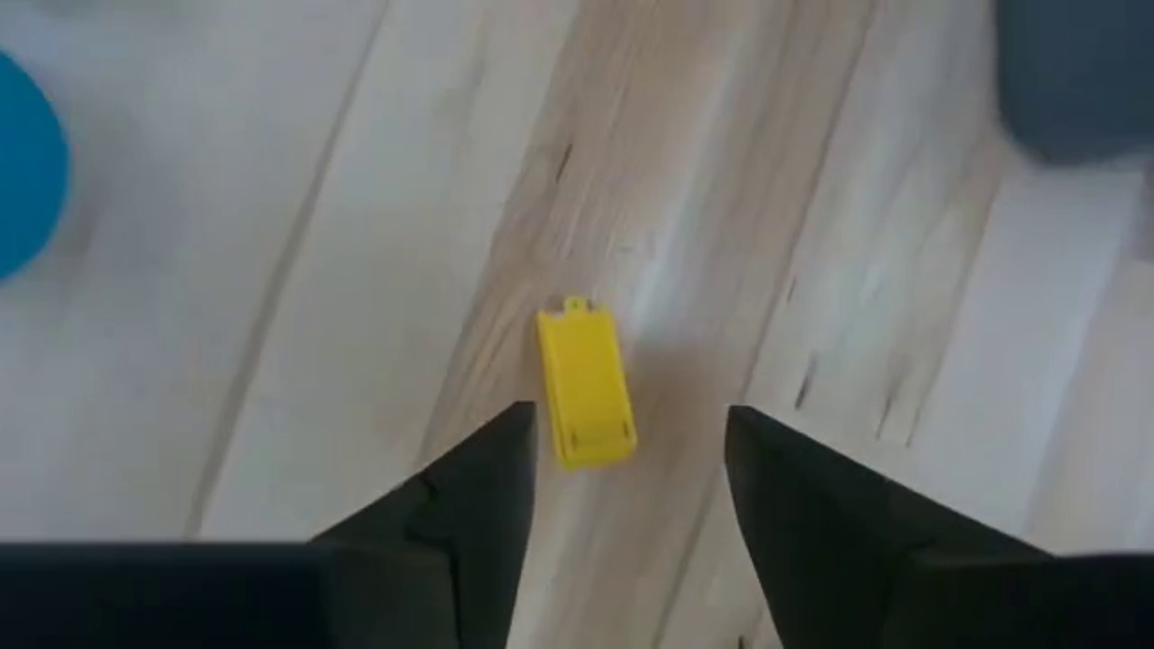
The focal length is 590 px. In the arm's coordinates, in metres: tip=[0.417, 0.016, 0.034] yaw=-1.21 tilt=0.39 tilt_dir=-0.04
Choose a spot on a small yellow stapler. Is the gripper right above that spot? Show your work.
Small yellow stapler: at (585, 383)
Spot straight below the gripper: (606, 409)
Gap right in the picture ≈ -0.005 m
Gap up in the picture ≈ 0.005 m
Picture right, in the arm's axes = (cos(yaw), sin(yaw)) = (cos(-1.21), sin(-1.21)) = (0.353, -0.936)
Picture up, in the arm's axes = (-sin(yaw), cos(yaw)) = (0.936, 0.353)
Move = gap right * picture right + gap up * picture up = -0.005 * (0.353, -0.936) + 0.005 * (0.936, 0.353) = (0.003, 0.006) m
Goal = tip + move = (0.417, 0.016) + (0.003, 0.006) = (0.420, 0.022) m
Length of the move = sqrt(0.003^2 + 0.006^2) = 0.007 m
Lined up (within 0.02 m)? 0.007 < 0.02, so yes
